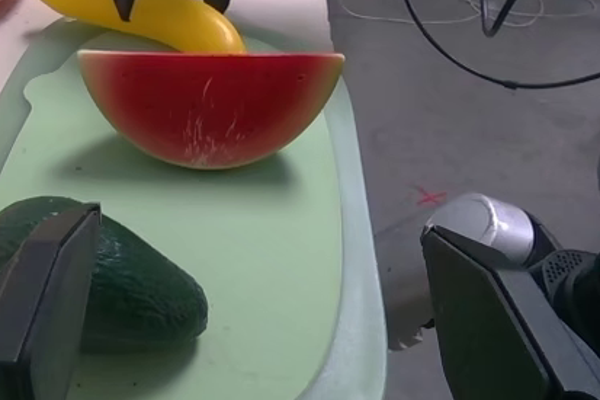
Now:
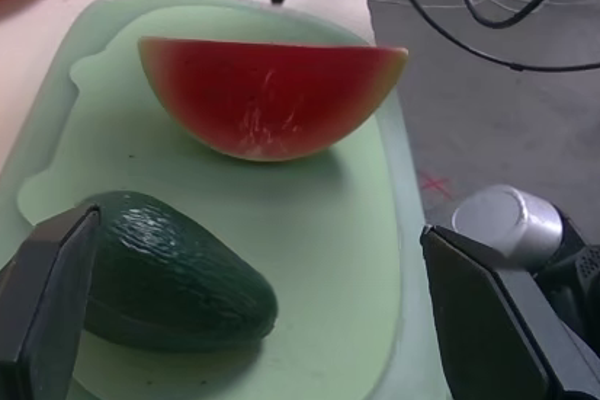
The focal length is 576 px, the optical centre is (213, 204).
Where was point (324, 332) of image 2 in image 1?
[260, 333]
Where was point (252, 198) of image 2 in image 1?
[196, 205]
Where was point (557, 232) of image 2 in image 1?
[528, 237]
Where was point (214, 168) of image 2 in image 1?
[161, 176]
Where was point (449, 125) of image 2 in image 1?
[445, 140]
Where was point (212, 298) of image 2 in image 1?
[131, 298]
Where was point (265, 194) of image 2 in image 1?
[210, 200]
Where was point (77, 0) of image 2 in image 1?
[38, 21]
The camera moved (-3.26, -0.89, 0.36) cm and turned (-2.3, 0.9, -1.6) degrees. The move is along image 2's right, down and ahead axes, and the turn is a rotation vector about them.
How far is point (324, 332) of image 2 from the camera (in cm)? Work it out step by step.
Same point in image 1: (260, 333)
Lens distortion: small
Corrected for the turn = (260, 333) rotated by (2.3, -0.9, 1.6) degrees = (247, 310)
Disparity in x = 247 - 324 = -77 px
Pixels from centre = 247 - 213 = 34 px
Depth = (focal length · move right - pixels from centre · move ahead) / disparity = (576 · (-3.26) - 34 · 0.36) / (-77) = (-1877.76 - 12.24) / (-77) = -1890 / (-77) = 24.5 cm
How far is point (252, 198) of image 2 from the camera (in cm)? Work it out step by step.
Same point in image 1: (196, 205)
Lens distortion: small
Corrected for the turn = (196, 205) rotated by (2.3, -0.9, 1.6) degrees = (187, 181)
Disparity in x = 187 - 252 = -65 px
Pixels from centre = 187 - 213 = -26 px
Depth = (focal length · move right - pixels from centre · move ahead) / disparity = (576 · (-3.26) - (-26) · 0.36) / (-65) = (-1877.76 - (-9.36)) / (-65) = -1868.4 / (-65) = 28.7 cm
